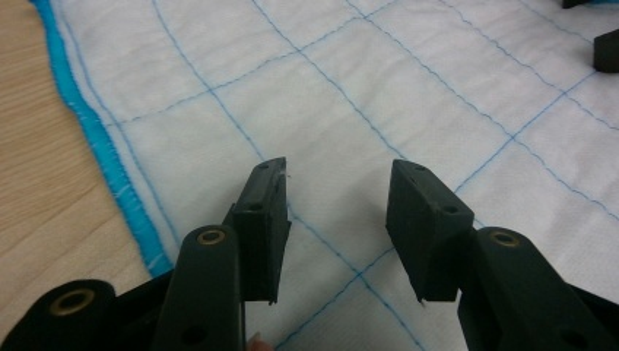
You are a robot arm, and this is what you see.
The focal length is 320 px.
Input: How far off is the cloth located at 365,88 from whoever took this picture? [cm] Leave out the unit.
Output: 14
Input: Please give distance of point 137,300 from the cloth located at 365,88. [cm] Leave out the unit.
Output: 12
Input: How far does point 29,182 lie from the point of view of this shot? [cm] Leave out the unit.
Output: 11
